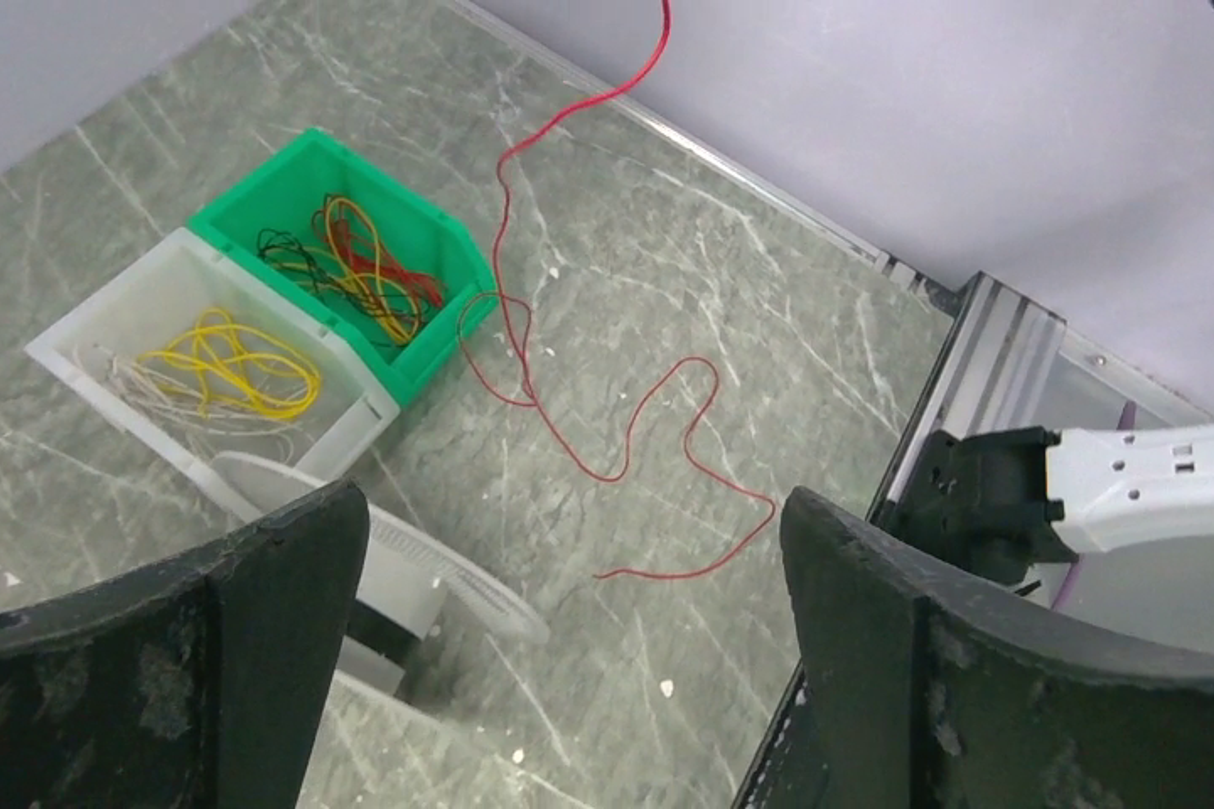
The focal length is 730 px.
What is the maximum extent of the white bin at (184, 278)? (Unit: cm)
=> 18.6 centimetres, roughly.
The white bin at (184, 278) width? (Unit: cm)
=> It's about 12.2 centimetres across.
